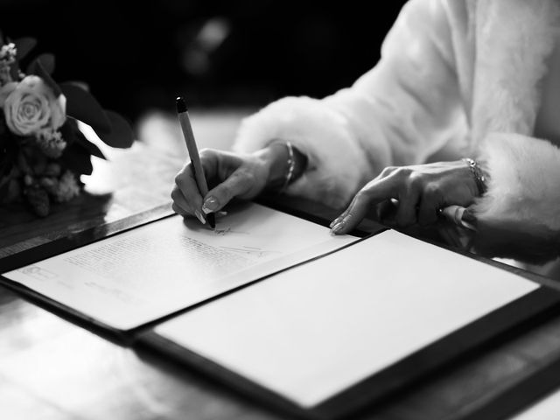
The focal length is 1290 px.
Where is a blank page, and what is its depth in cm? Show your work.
Pixel: (344, 315)
Endpoints: (163, 336), (535, 283)
Apparent size = sqrt((535 - 163)^2 + (336 - 283)^2) = 376 px
Real size ≈ 31.8 cm
Distance from the camera = focal length * real size / apparent size = 1290 * 31.8 / 376 = 109.1 cm
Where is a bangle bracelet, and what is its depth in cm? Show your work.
Pixel: (290, 167)
Endpoints: (283, 192), (290, 143)
Apparent size = sqrt((290 - 283)^2 + (192 - 143)^2) = 49 px
Real size ≈ 5.5 cm
Distance from the camera = focal length * real size / apparent size = 1290 * 5.5 / 49 = 144.8 cm
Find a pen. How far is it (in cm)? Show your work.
Pixel: (192, 152)
Endpoints: (178, 96), (213, 227)
Apparent size = sqrt((213 - 178)^2 + (227 - 96)^2) = 136 px
Real size ≈ 13.9 cm
Distance from the camera = focal length * real size / apparent size = 1290 * 13.9 / 136 = 131.8 cm
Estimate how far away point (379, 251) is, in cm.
119.3
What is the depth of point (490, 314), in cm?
107.8
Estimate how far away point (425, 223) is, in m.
1.321
